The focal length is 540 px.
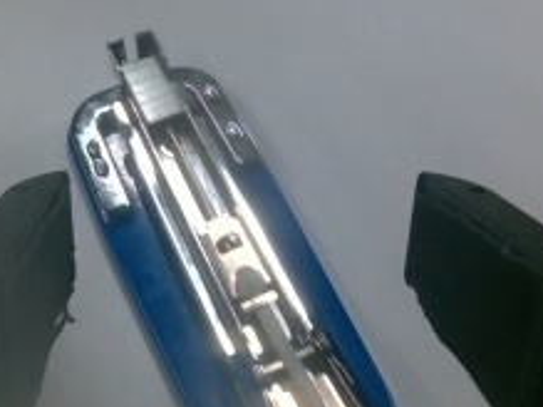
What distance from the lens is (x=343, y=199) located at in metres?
0.183

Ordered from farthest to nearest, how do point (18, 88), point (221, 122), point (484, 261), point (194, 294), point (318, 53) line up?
point (318, 53) → point (18, 88) → point (221, 122) → point (194, 294) → point (484, 261)

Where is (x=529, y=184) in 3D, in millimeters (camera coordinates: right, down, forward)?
(84, -7, 193)

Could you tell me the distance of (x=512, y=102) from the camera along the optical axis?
0.210 meters

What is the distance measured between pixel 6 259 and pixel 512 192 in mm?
168

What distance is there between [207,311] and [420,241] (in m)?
0.060

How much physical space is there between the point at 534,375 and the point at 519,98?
15.9 centimetres

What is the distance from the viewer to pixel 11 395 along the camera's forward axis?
65 millimetres

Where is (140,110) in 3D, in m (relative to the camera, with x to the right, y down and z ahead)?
(-0.039, -0.028, 0.155)

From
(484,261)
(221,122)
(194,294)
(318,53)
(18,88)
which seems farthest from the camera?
(318,53)

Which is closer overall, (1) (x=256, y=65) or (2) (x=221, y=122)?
(2) (x=221, y=122)

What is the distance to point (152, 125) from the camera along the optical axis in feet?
0.503

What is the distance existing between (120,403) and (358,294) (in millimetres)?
75

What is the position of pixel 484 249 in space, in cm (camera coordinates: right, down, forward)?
(3.0, 0.6, 8.2)

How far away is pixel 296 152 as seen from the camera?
191mm

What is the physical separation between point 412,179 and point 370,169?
1.4 cm

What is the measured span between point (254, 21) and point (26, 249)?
0.573 feet

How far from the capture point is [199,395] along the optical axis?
13.9 cm

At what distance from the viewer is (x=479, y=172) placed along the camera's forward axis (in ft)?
0.636

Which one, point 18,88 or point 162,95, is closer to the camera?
point 162,95

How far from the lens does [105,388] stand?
146mm

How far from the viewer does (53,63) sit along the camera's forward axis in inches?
7.96

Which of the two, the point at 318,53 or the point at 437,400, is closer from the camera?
the point at 437,400
